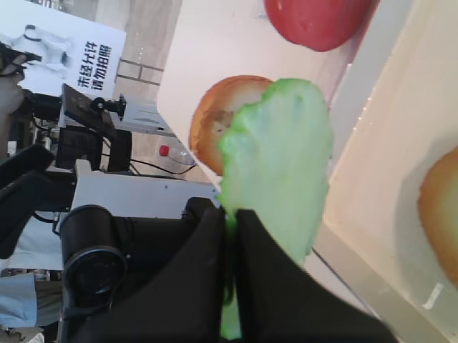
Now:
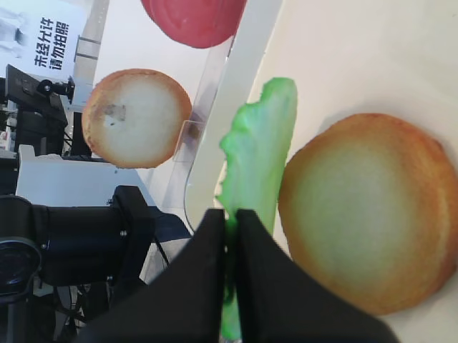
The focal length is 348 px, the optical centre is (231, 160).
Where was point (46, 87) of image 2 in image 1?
[99, 104]
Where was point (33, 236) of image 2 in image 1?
[119, 245]
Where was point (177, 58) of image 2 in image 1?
[265, 68]
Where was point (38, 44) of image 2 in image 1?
[82, 66]
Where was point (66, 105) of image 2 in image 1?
[116, 122]
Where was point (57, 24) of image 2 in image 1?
[101, 47]
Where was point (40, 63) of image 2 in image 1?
[83, 84]
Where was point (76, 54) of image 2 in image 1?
[117, 75]
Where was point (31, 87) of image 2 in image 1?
[85, 105]
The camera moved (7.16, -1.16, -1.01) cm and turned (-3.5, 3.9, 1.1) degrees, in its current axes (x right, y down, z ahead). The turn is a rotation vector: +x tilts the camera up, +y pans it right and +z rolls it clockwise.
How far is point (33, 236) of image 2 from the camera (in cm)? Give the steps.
In image 1: (119, 245)
Lens distortion: small
Corrected for the turn = (119, 245) rotated by (3.5, -3.9, -1.1) degrees = (95, 227)
Disparity in x = 95 - 33 = 62 px
Pixels from centre = 95 - 231 = -136 px
Depth = (focal length × move right - pixels from centre × move ahead) / disparity = (348 × 7.16 - (-136) × (-1.01)) / 62 = (2491.68 - 137.36) / 62 = 2354.32 / 62 = 38.0 cm
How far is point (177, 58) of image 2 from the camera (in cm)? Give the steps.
In image 1: (265, 68)
Lens distortion: small
Corrected for the turn = (265, 68) rotated by (3.5, -3.9, -1.1) degrees = (240, 45)
Disparity in x = 240 - 177 = 63 px
Pixels from centre = 240 - 231 = 9 px
Depth = (focal length × move right - pixels from centre × move ahead) / disparity = (348 × 7.16 - 9 × (-1.01)) / 63 = (2491.68 - (-9.09)) / 63 = 2500.77 / 63 = 39.7 cm
